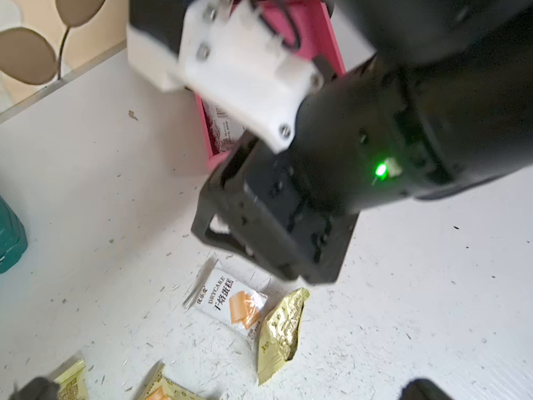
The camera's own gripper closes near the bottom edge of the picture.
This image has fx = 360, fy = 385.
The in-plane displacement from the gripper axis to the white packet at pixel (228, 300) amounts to 3 millimeters left and 150 millimeters down.
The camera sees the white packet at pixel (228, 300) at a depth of 338 millimeters.
